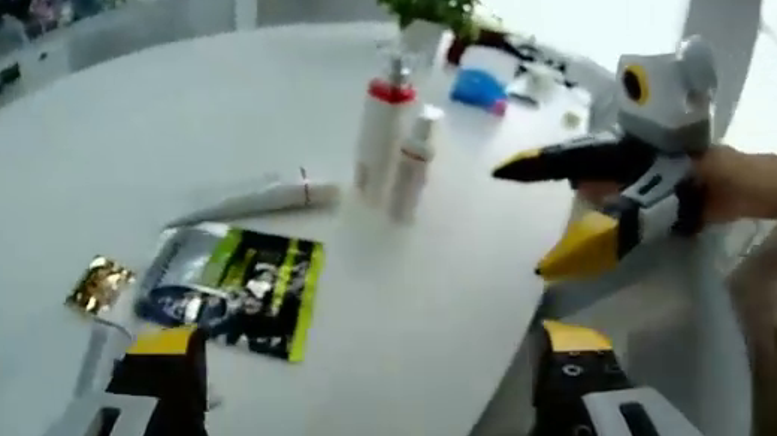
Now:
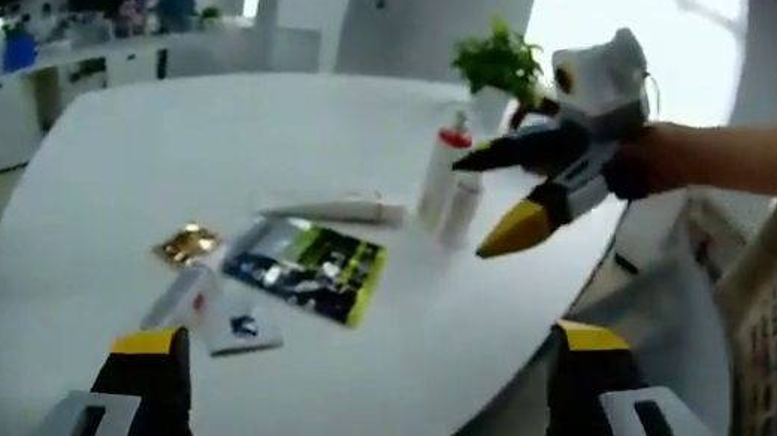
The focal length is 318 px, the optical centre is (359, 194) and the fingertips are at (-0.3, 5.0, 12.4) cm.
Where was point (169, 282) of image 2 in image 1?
[84, 343]
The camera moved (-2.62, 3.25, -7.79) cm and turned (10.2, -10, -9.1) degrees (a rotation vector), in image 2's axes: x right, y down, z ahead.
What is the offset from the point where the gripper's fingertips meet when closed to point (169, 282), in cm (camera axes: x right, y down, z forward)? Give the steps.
Same point in image 1: (84, 343)
Lens distortion: too large to triangulate
Depth ≈ 26.0 cm
Right of the camera ≈ -18.4 cm
Down from the camera ≈ 8.6 cm
From the fingertips = (right, down, depth) − fingertips = (-18.4, 8.6, 26.0) − (-0.3, 5.0, 12.4) = (-18.1, 3.6, 13.6) cm
Would the fingertips close on that exact spot? no
